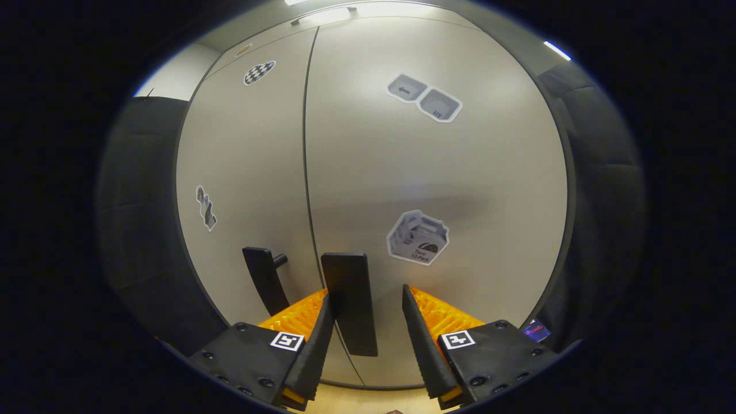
Q1. distance camera the spot at pixel (x=391, y=82)
(A) 1 inch
(B) 2 inches
(C) 5 inches
(D) 10 inches
A1. (C) 5 inches

Q2. Please report the distance between the lens and the spot at pixel (x=521, y=227).
(A) 16 inches
(B) 9 inches
(C) 29 inches
(D) 5 inches
A2. (D) 5 inches

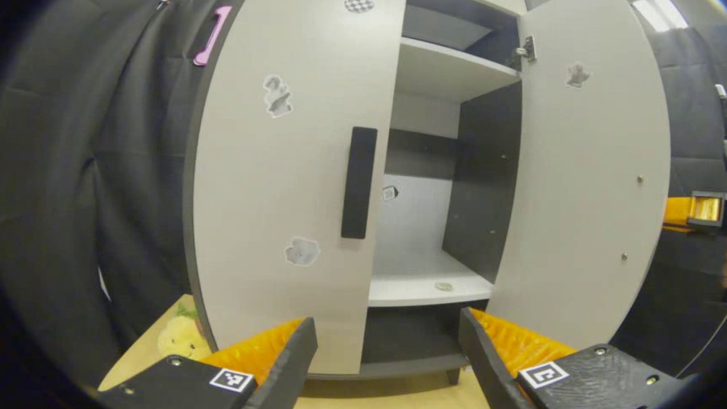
Q3. distance camera the spot at pixel (x=446, y=371)
(A) 3 inches
(B) 6 inches
(C) 21 inches
(D) 12 inches
A3. (C) 21 inches

Q4. Please report the distance between the lens and the spot at pixel (x=243, y=280).
(A) 9 inches
(B) 14 inches
A4. (B) 14 inches

